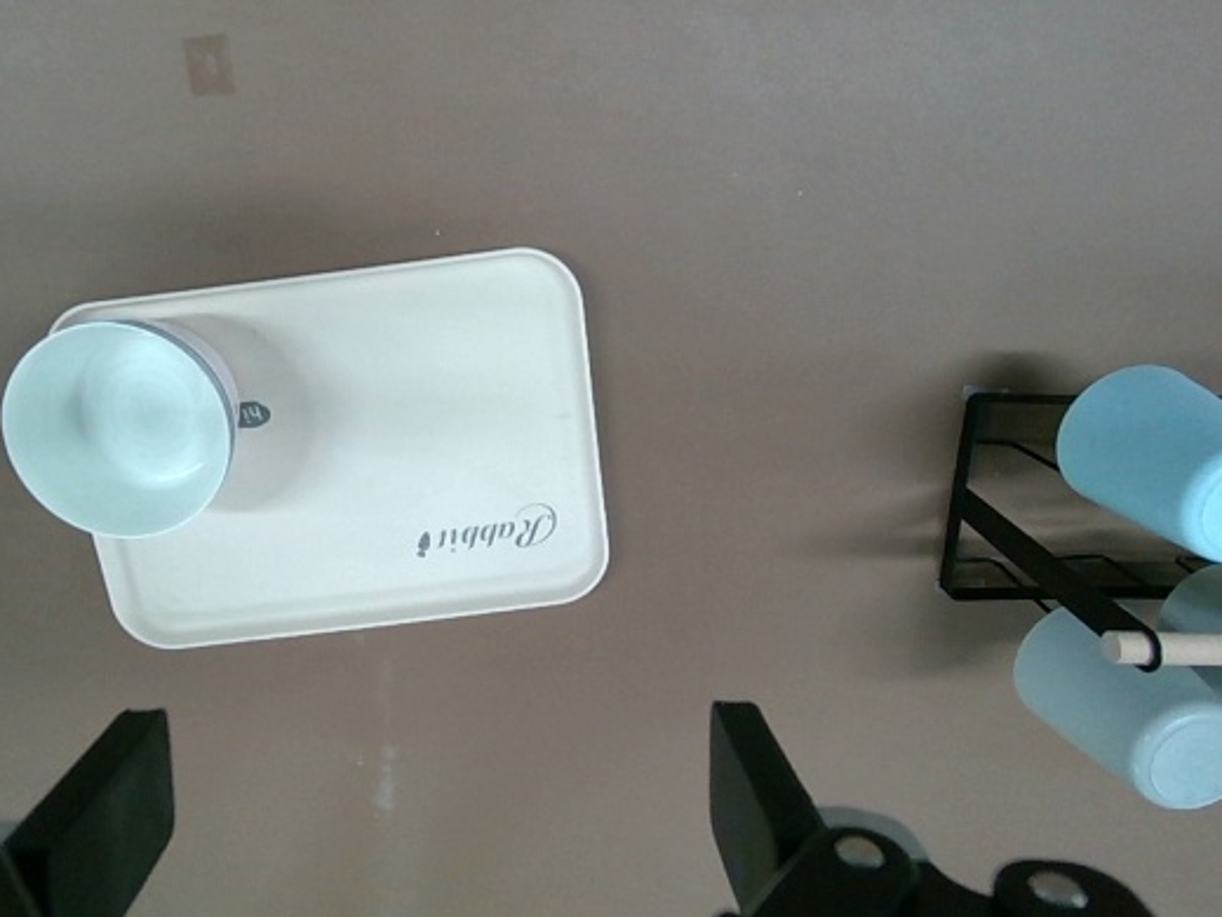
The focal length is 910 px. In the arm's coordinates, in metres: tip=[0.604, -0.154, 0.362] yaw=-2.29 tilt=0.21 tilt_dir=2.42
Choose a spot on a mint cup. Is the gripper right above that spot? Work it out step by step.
Mint cup: at (116, 412)
Going straight down, the gripper lands at: (483, 297)
Offset right in the image: about -0.210 m
Offset up in the image: about -0.059 m
Image right, in the arm's axes = (cos(yaw), sin(yaw)) = (cos(-2.29), sin(-2.29)) = (-0.659, -0.752)
Image up, in the arm's axes = (-sin(yaw), cos(yaw)) = (0.752, -0.659)
Move = offset right * image right + offset up * image up = -0.210 * (-0.659, -0.752) + (-0.059) * (0.752, -0.659) = (0.094, 0.197) m
New position = tip + move = (0.604, -0.154) + (0.094, 0.197) = (0.698, 0.043) m
Distance to move = sqrt(0.094^2 + 0.197^2) = 0.218 m
Lined up (within 0.02 m)? 0.218 >= 0.02, so no
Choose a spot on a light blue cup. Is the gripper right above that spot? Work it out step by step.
Light blue cup: at (1150, 447)
Going straight down, the gripper lands at: (483, 297)
Offset right in the image: about 0.304 m
Offset up in the image: about -0.048 m
Image right, in the arm's axes = (cos(yaw), sin(yaw)) = (cos(-2.29), sin(-2.29)) = (-0.659, -0.752)
Image up, in the arm's axes = (-sin(yaw), cos(yaw)) = (0.752, -0.659)
Move = offset right * image right + offset up * image up = 0.304 * (-0.659, -0.752) + (-0.048) * (0.752, -0.659) = (-0.236, -0.197) m
New position = tip + move = (0.604, -0.154) + (-0.236, -0.197) = (0.368, -0.351) m
Distance to move = sqrt((-0.236)^2 + (-0.197)^2) = 0.307 m
Lined up (within 0.02 m)? 0.307 >= 0.02, so no
